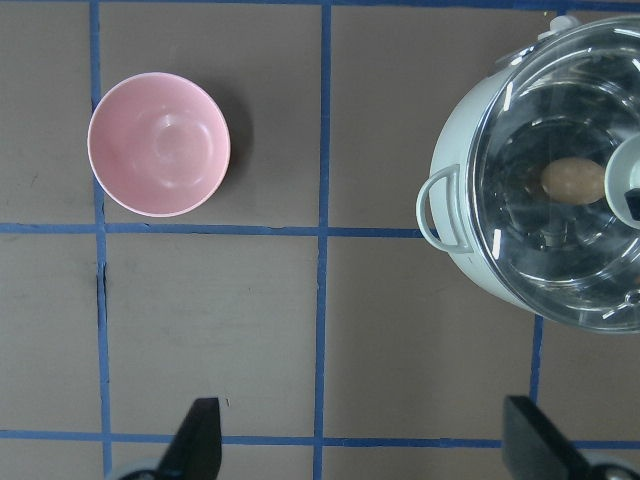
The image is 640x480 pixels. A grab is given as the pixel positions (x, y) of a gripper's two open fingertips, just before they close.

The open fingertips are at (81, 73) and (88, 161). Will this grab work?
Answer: No

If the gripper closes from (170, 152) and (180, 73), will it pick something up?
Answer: Yes

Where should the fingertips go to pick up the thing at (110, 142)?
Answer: [[169, 152], [189, 73]]

